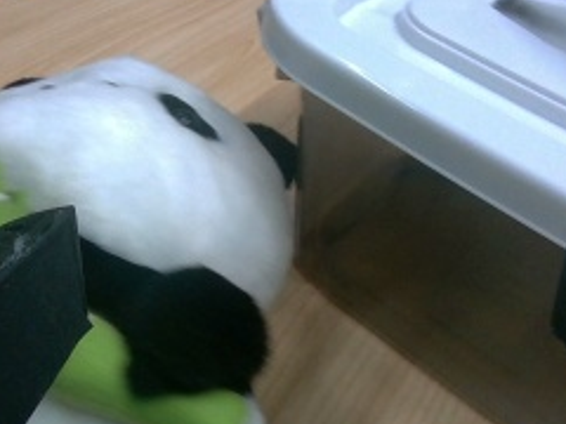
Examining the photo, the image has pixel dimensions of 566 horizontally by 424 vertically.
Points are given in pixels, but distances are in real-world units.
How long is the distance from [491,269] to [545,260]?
19 millimetres

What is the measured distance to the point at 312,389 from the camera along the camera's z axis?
0.216m

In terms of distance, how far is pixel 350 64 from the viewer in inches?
5.75

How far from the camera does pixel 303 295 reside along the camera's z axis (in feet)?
0.806

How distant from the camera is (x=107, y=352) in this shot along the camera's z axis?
10.6 centimetres

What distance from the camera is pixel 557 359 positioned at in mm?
171

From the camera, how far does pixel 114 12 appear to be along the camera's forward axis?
0.393m

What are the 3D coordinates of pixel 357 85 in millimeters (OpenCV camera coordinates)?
(21, -36, 145)

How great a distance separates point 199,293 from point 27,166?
55 mm

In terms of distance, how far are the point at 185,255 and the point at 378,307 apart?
0.356 ft

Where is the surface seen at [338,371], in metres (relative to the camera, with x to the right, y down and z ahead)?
(0.024, 0.069, 0.223)

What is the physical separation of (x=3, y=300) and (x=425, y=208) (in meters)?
0.138

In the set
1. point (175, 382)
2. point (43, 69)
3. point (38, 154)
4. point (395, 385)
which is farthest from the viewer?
point (43, 69)

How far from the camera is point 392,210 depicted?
0.184 m

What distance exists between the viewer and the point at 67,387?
102 millimetres

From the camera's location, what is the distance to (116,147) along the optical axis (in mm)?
135

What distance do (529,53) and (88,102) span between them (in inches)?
5.23

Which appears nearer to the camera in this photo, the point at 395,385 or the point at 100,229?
the point at 100,229

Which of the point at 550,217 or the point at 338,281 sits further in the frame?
the point at 338,281

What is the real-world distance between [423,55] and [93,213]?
0.111 m

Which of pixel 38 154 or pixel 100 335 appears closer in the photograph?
pixel 100 335

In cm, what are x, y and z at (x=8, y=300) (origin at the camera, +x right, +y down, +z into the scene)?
(-3.6, 1.1, 6.5)

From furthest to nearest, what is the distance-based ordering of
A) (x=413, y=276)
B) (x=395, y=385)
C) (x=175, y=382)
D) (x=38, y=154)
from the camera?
(x=395, y=385) > (x=413, y=276) > (x=38, y=154) > (x=175, y=382)
